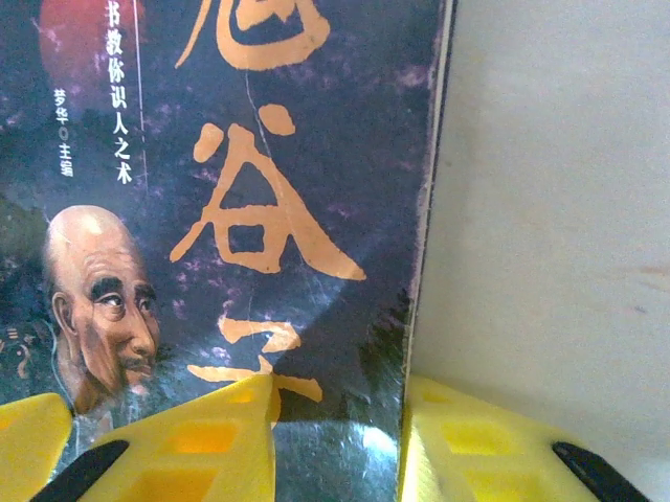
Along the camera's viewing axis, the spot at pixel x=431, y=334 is 82 millimeters out.
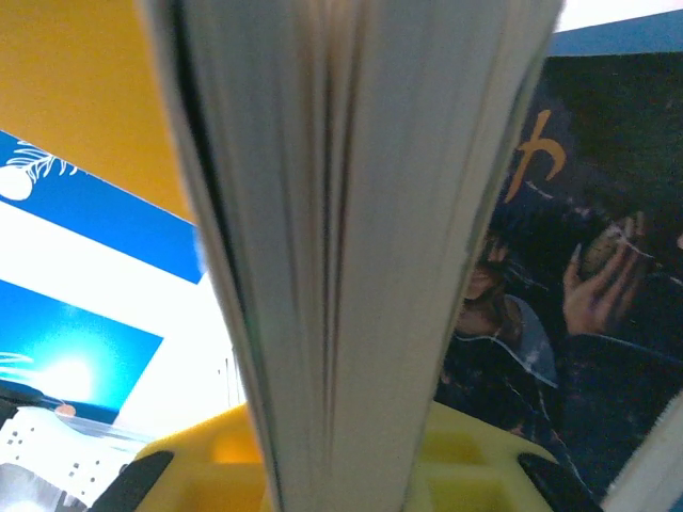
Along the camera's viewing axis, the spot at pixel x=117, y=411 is 813 millimeters out.
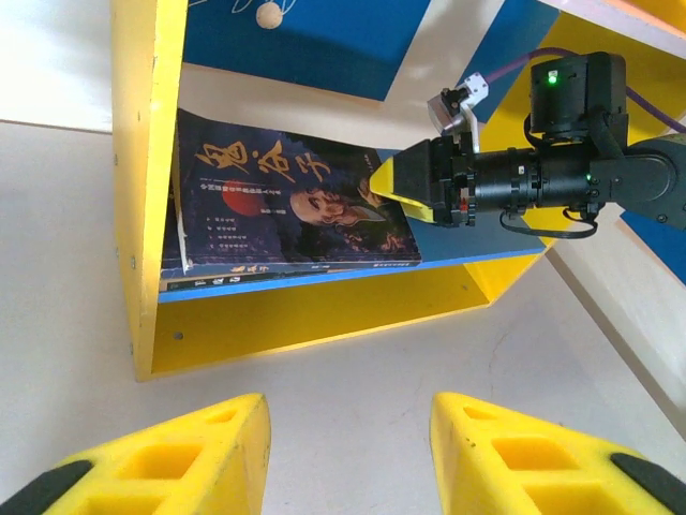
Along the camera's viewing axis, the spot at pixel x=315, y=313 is 521 millimeters out.
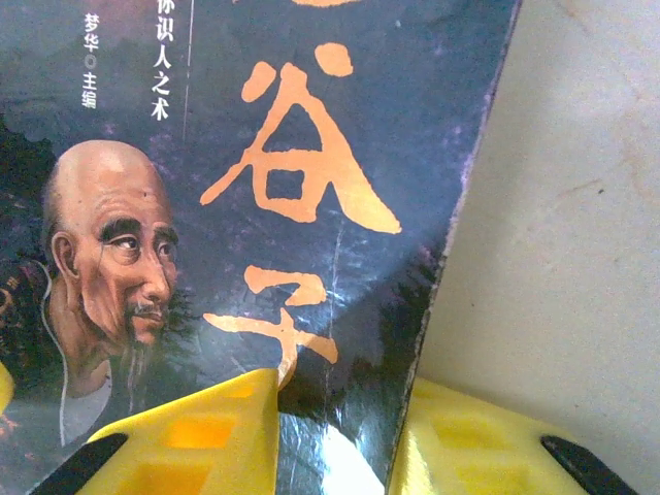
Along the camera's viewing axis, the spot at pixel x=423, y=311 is 68 millimeters out.
